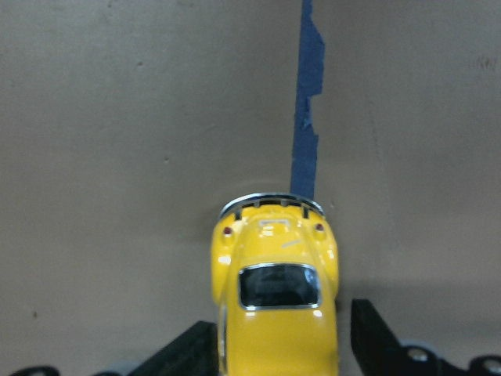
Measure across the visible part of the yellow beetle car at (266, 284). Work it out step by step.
Physical span ≈ 4.4 cm
Endpoints: (212, 284), (337, 284)
Span in pixels = 337 − 212 = 125 px
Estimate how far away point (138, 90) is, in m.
0.142
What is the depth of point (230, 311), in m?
0.113
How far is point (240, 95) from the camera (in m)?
0.144
